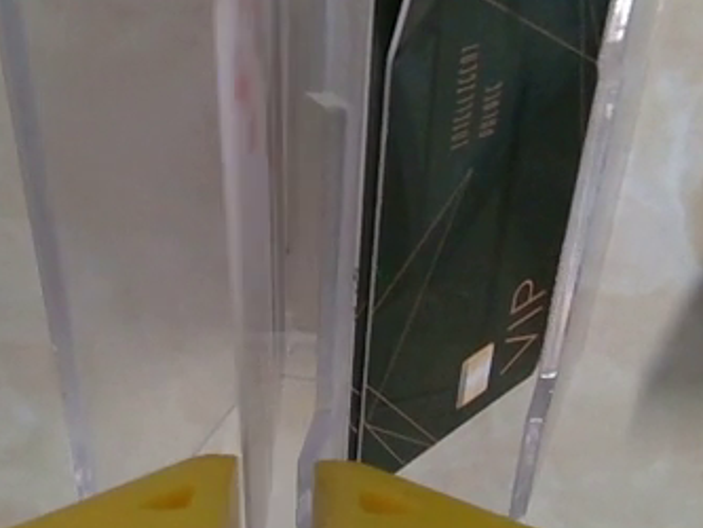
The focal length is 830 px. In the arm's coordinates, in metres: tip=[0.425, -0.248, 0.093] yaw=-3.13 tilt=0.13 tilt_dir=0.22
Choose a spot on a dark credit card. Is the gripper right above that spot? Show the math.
Dark credit card: pixel (476, 191)
Where the gripper would land: (330, 191)
Error right in the picture ≈ 0.022 m
Error up in the picture ≈ 0.021 m
Picture right, in the arm's axes = (cos(yaw), sin(yaw)) = (cos(-3.13), sin(-3.13)) = (-1.000, -0.012)
Picture up, in the arm's axes = (-sin(yaw), cos(yaw)) = (0.012, -1.000)
Move = error right × picture right + error up × picture up = 0.022 × (-1.000, -0.012) + 0.021 × (0.012, -1.000) = (-0.022, -0.021) m
Target = tip + move = (0.425, -0.248) + (-0.022, -0.021) = (0.403, -0.269) m
Distance to move = √((-0.022)² + (-0.021)²) = 0.030 m
Lined up (within 0.02 m)? 0.030 ≥ 0.02, so no
